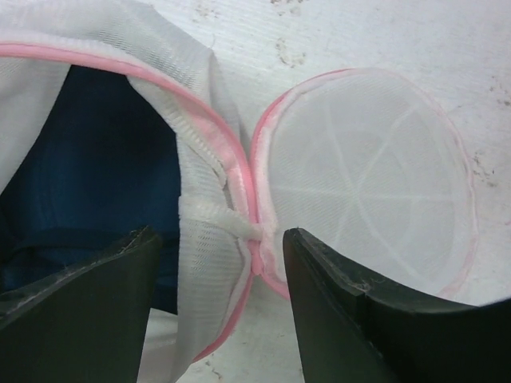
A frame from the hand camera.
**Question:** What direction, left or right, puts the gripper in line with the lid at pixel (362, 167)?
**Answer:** right

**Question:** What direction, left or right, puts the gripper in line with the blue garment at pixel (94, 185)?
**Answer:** left

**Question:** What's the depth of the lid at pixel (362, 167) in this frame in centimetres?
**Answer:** 23.9 cm

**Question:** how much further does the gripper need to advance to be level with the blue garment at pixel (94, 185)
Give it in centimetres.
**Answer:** 4.7 cm

